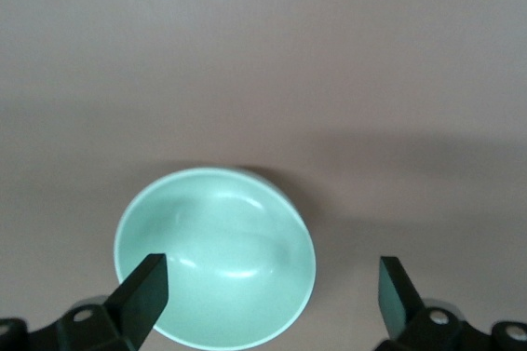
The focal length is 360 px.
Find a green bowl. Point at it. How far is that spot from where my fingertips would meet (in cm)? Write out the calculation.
Where the fingertips would meet: at (276, 263), depth ≈ 16.4 cm
Green bowl: at (235, 240), depth ≈ 28.8 cm
Ahead = object depth − fingertip depth = 28.8 − 16.4 = 12.4 cm
Right of the fingertips ≈ -4.1 cm
Down from the fingertips ≈ 2.7 cm
Distance = √(ahead² + right² + down²) = √(12.4² + (-4.1)² + 2.7²) = 13.3 cm
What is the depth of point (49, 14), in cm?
26.3
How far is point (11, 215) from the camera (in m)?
0.297
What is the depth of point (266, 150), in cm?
27.8
